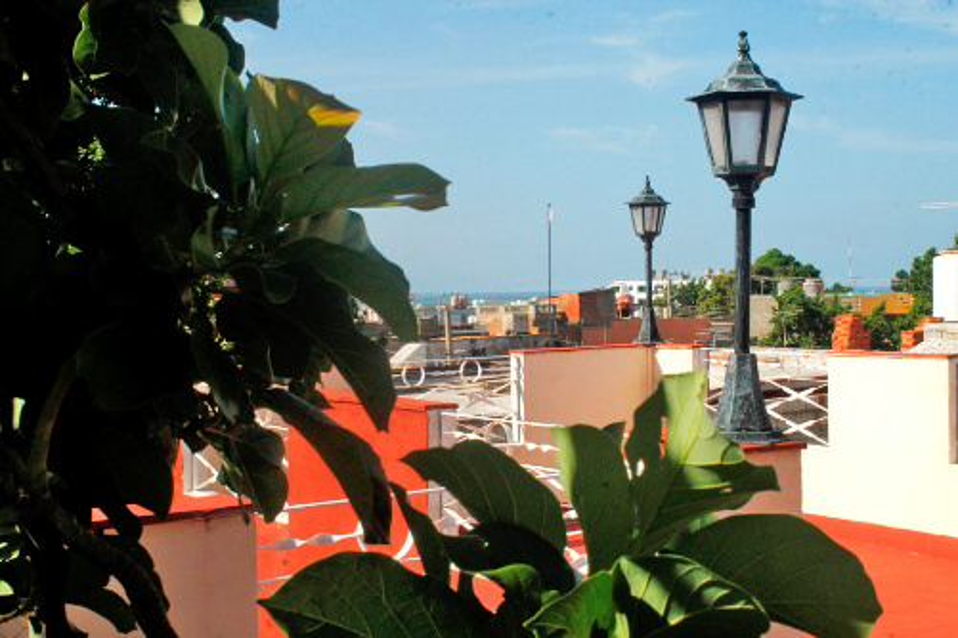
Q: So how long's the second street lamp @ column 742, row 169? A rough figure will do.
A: close to 1.1 m
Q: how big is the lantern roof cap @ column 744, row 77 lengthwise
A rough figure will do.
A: It's about 0.3 m long.
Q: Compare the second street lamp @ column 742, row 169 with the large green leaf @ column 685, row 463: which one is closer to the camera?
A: The large green leaf, by the look of it.
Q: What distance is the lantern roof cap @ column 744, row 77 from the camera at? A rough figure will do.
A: I'd estimate 4.2 m.
